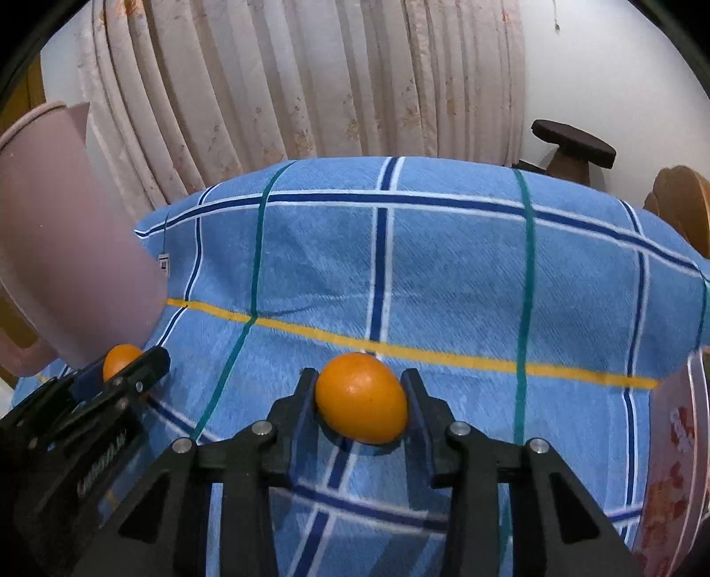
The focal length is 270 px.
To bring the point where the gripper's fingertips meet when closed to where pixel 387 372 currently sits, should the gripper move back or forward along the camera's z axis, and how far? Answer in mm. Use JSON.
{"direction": "back", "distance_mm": 26}

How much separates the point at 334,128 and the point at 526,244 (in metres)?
0.96

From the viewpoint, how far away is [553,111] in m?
1.27

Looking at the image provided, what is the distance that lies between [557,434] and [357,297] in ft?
0.41

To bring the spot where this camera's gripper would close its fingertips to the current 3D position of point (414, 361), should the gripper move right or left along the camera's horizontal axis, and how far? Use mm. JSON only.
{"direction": "right", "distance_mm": 26}

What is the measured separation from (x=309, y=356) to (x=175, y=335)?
0.11 metres

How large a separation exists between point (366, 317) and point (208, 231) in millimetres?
142

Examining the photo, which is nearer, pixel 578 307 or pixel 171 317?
pixel 578 307

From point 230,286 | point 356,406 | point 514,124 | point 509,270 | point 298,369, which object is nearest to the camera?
point 356,406

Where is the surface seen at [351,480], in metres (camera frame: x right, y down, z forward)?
(-0.003, 0.075, 0.100)

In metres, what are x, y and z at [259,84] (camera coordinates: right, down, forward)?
(-0.276, -0.623, 0.542)

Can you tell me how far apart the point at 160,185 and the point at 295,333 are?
0.71 m

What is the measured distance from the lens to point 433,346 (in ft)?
0.43

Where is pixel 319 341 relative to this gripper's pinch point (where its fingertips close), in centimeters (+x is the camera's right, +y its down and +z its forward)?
(-2.2, -1.8, 1.5)

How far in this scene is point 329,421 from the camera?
98mm

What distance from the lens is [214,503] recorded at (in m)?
0.09

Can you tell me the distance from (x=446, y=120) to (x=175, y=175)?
1.21 m

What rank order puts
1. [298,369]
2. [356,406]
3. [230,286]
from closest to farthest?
1. [356,406]
2. [298,369]
3. [230,286]

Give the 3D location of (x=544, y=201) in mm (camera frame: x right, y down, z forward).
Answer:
(99, -55, 112)

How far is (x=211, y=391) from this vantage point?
0.13 metres

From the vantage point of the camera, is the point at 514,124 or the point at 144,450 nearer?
the point at 144,450

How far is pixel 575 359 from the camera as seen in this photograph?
108mm

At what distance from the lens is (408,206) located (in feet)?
0.43

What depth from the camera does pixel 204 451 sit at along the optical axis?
0.06 metres

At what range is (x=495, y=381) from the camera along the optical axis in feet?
0.38

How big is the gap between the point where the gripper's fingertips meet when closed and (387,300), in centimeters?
4.3
